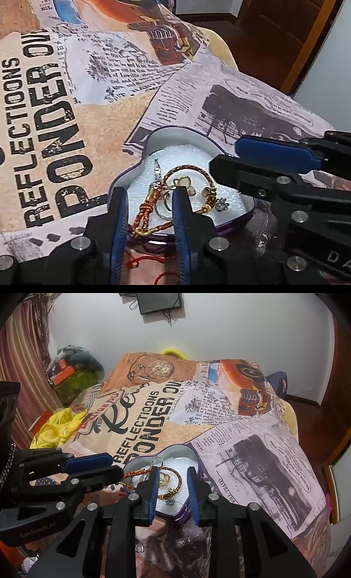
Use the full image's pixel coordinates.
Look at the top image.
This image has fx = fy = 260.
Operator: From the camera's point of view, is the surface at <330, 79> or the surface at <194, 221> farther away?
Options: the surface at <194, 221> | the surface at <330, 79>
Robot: the surface at <330, 79>
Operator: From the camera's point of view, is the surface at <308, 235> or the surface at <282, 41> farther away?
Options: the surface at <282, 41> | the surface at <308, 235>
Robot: the surface at <282, 41>
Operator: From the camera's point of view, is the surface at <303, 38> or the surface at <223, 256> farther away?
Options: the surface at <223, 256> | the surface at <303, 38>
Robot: the surface at <303, 38>
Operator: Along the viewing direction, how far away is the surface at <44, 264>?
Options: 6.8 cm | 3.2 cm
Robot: 6.8 cm
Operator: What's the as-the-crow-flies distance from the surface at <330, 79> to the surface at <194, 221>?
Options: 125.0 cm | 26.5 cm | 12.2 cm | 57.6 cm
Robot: 125.0 cm
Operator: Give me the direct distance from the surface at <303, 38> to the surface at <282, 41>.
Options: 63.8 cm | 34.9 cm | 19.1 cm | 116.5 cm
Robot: 19.1 cm
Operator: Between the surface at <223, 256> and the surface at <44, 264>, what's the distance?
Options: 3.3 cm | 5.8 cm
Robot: 5.8 cm
